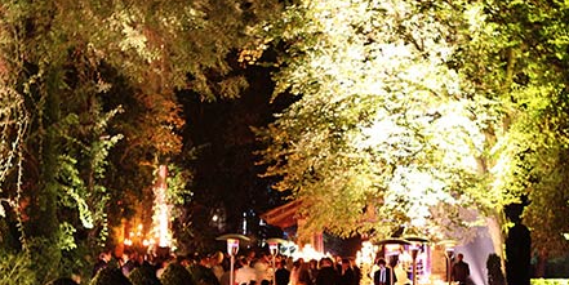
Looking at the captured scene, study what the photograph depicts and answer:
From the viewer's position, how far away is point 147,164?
5155cm

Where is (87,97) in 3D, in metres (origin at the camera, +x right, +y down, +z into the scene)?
(-5.12, -1.17, 36.69)

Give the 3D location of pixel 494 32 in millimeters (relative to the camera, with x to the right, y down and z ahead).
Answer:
(4750, -2478, 31673)

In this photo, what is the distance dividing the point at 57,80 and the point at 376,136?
823 centimetres

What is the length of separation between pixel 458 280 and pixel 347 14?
28.8 feet

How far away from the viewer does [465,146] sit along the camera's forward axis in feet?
110

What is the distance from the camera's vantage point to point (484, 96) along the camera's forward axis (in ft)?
106

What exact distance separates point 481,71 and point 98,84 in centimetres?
876

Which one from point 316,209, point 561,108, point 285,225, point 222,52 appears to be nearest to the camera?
point 222,52

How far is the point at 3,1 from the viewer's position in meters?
21.6

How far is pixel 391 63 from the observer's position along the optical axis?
33642 mm

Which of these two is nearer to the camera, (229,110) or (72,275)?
(72,275)

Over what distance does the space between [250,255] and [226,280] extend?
5081 mm

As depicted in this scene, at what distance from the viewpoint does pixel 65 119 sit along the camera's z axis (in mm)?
32300

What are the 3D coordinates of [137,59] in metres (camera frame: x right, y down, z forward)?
(-2.55, -1.43, 24.48)

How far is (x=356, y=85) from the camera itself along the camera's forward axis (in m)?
34.3

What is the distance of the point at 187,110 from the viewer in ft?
213

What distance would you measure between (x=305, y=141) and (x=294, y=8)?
12.9 ft

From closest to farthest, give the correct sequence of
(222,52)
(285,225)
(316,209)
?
(222,52), (316,209), (285,225)

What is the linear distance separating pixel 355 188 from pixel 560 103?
699 cm

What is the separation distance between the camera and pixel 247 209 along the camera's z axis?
70564mm

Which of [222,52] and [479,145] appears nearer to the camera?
[222,52]
